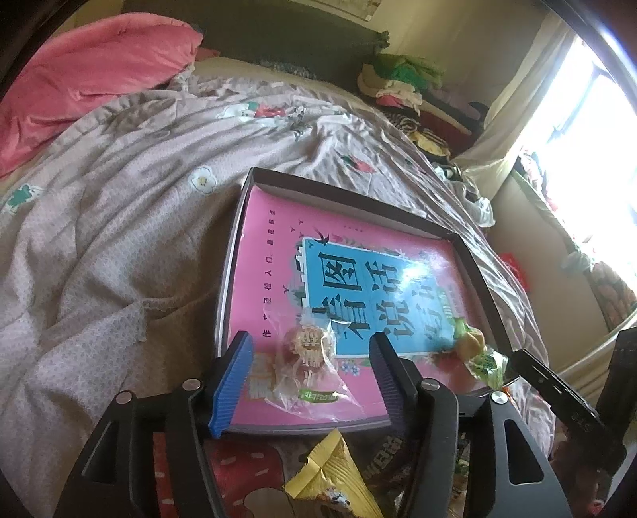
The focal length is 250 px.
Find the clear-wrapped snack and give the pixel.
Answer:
(309, 359)

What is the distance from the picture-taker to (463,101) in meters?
1.247

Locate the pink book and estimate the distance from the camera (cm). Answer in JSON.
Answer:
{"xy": [271, 254], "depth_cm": 20.3}

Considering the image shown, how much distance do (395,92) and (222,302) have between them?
167.6cm

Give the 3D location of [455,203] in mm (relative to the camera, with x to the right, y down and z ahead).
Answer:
(335, -164, 496)

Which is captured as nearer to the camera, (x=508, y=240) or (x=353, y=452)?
(x=353, y=452)

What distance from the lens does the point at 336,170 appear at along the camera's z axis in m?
0.374

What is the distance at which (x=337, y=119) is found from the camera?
55.7 cm

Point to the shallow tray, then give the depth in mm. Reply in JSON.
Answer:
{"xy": [346, 195], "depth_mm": 266}

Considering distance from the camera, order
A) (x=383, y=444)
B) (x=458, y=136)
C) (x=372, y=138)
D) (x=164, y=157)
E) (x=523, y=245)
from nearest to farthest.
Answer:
1. (x=383, y=444)
2. (x=164, y=157)
3. (x=372, y=138)
4. (x=523, y=245)
5. (x=458, y=136)

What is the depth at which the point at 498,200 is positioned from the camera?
4.513 ft

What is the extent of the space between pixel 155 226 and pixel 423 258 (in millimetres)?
291

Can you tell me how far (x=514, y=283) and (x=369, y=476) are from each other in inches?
18.20

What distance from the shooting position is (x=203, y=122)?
11.40 inches

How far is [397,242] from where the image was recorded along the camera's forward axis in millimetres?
287

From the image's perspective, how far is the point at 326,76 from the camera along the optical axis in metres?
1.404

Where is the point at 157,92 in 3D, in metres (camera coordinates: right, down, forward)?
(-0.280, -0.323, 0.283)

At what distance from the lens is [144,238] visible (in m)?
0.152

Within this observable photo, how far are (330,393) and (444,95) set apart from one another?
1953mm

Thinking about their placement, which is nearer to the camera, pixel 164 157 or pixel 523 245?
pixel 164 157
